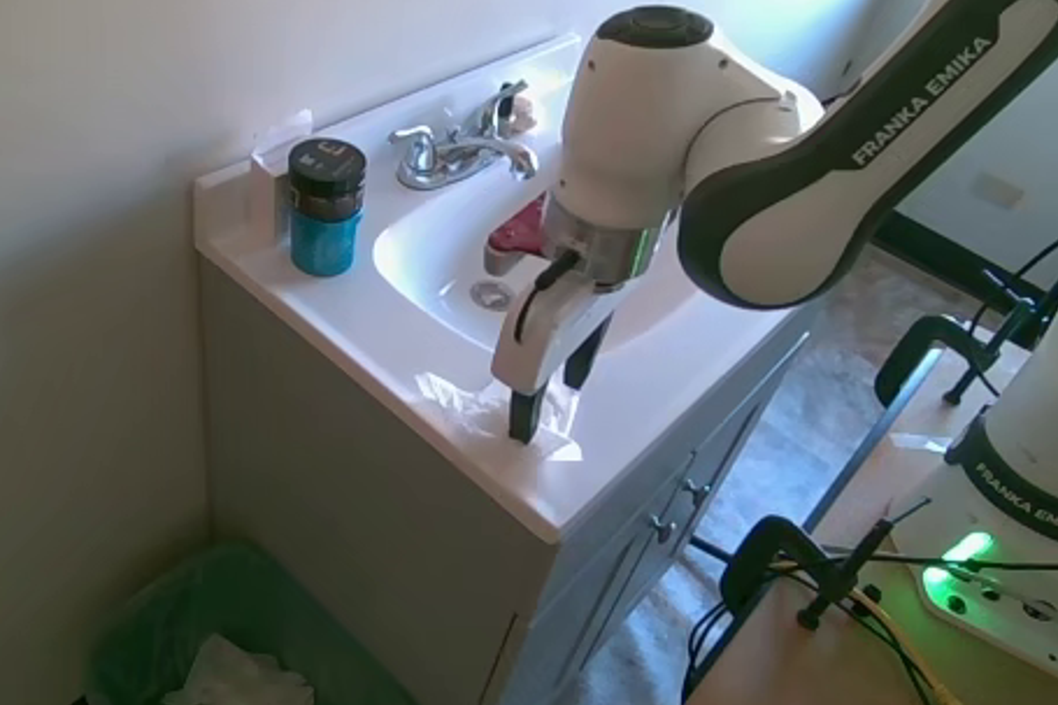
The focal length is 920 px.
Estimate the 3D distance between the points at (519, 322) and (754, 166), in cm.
18.2
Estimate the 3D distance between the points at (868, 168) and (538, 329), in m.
0.23
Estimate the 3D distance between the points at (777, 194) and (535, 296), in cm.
17.4
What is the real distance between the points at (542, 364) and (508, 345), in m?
0.03
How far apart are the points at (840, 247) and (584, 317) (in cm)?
21.2
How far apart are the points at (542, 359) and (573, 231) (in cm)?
9.1
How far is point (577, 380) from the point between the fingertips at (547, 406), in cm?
4.0
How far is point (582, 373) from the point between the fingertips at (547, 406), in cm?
4.4
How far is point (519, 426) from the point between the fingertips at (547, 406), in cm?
5.2
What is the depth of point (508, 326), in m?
0.64
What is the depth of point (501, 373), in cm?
66.3
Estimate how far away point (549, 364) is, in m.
0.67
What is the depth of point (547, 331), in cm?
63.0
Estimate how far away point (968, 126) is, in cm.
47.6
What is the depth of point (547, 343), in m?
0.64
